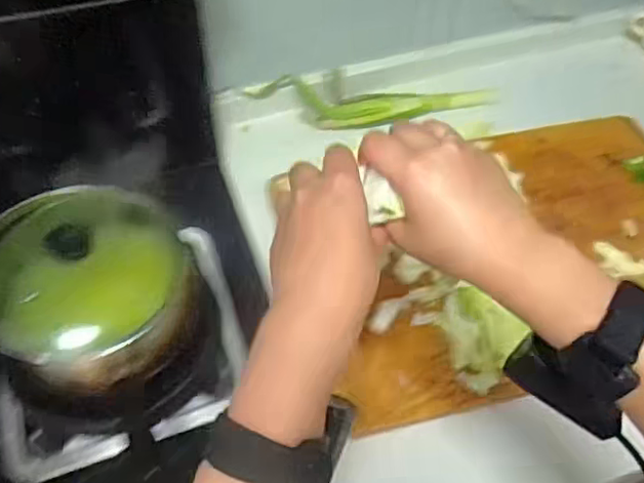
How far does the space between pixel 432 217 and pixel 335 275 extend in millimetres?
69

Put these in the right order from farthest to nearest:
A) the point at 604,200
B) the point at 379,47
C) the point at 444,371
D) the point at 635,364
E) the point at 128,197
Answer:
the point at 379,47 > the point at 604,200 > the point at 444,371 > the point at 128,197 > the point at 635,364

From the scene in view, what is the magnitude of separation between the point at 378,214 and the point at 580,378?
0.478 ft

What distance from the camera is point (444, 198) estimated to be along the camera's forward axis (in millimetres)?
349

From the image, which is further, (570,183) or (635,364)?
(570,183)

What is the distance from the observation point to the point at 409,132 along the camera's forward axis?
0.379m

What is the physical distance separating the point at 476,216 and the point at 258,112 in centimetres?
59.2

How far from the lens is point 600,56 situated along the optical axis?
96.6 cm

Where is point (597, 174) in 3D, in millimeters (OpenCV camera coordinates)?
(366, -89, 823)

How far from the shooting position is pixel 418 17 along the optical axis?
88.4 cm

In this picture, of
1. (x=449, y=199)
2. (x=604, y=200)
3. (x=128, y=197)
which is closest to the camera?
(x=449, y=199)

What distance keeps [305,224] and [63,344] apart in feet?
1.150

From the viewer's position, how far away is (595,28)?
3.092ft

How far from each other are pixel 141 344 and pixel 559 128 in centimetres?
63.1

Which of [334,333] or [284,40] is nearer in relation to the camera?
[334,333]

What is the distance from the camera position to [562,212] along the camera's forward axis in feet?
2.621

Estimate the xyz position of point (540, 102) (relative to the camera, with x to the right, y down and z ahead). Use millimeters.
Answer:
(350, -223, 992)

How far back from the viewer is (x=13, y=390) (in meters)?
0.665

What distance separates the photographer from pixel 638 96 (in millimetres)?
970

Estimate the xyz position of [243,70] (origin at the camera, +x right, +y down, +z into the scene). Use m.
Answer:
(-0.111, -0.242, 0.891)

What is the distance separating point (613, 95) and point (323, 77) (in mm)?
472

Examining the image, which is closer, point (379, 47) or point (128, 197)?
point (128, 197)

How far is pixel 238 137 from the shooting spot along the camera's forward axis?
2.892 feet
